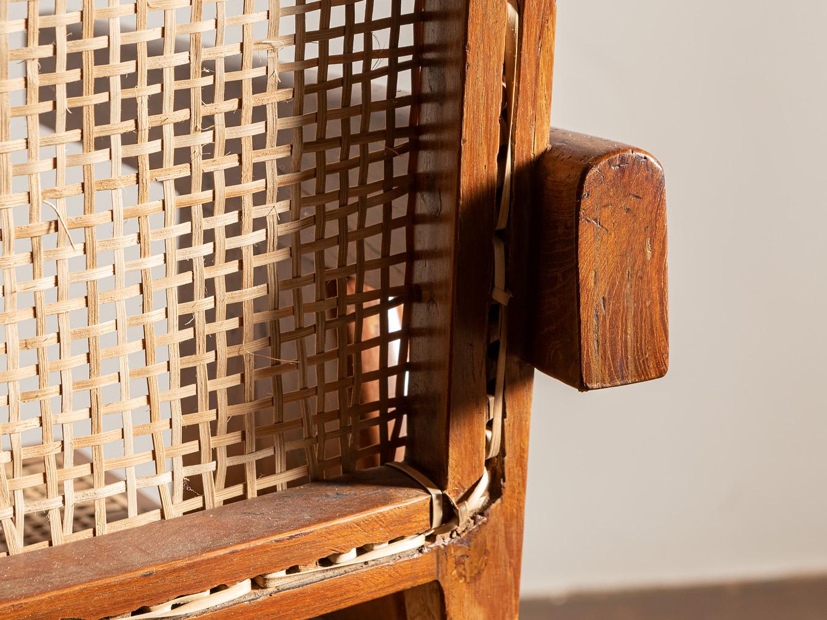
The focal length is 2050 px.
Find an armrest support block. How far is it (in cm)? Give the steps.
Position in the image: (596, 263)
Opposite edges: (594, 137), (599, 386)
Span in pixels = √((599 − 594)² + (386 − 137)²) = 249 px
Physical span ≈ 9.0 cm
Depth = focal length × physical span / span in pixels = 2050 × 9.0 / 249 = 74.1 cm
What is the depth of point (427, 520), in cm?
76.9
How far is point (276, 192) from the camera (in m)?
0.738
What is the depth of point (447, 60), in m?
0.744
